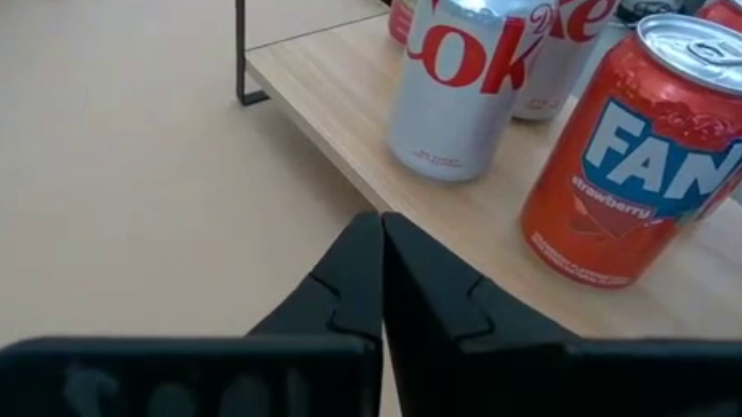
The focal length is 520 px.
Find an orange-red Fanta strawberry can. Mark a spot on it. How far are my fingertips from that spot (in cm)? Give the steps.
Where the fingertips would meet: at (384, 233), depth ~ 10.9 cm
Orange-red Fanta strawberry can: at (675, 111), depth ~ 18.4 cm
Ahead = object depth - fingertip depth = 18.4 - 10.9 = 7.5 cm
Right of the fingertips ~ 11.1 cm
Down from the fingertips ~ -3.0 cm
Total distance = sqrt(ahead**2 + right**2 + down**2) = sqrt(7.5**2 + 11.1**2 + (-3.0)**2) = 13.7 cm
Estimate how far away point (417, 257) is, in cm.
8.2
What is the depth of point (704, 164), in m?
0.19
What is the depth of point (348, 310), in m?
0.07
